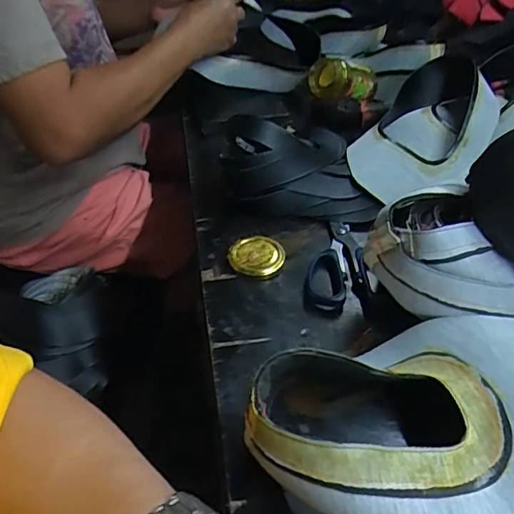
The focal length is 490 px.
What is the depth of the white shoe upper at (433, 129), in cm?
60.3
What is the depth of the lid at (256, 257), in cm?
51.0
